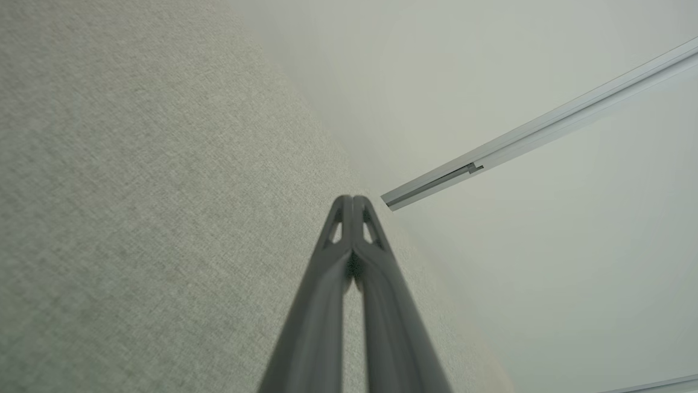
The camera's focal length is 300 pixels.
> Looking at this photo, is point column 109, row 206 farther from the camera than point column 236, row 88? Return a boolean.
false
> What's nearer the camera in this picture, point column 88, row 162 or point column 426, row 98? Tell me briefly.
point column 88, row 162
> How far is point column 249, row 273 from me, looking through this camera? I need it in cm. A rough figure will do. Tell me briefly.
Roughly 19 cm from the viewpoint.
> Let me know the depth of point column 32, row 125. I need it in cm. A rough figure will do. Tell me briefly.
Close to 14 cm.
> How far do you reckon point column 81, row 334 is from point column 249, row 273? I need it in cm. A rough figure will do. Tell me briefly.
I get 8 cm.
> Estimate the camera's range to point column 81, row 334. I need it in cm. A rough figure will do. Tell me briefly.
12 cm, roughly.
